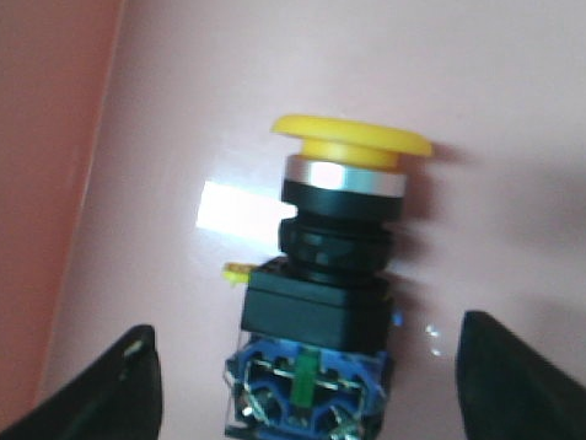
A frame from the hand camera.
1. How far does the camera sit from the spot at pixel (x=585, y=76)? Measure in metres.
0.154
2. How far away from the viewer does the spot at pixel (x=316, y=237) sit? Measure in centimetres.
13.3
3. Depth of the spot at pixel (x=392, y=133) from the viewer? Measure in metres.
0.131
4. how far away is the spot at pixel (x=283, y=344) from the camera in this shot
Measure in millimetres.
137
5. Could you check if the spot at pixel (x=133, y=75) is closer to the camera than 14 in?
yes
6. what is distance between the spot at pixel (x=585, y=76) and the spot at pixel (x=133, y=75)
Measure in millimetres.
123
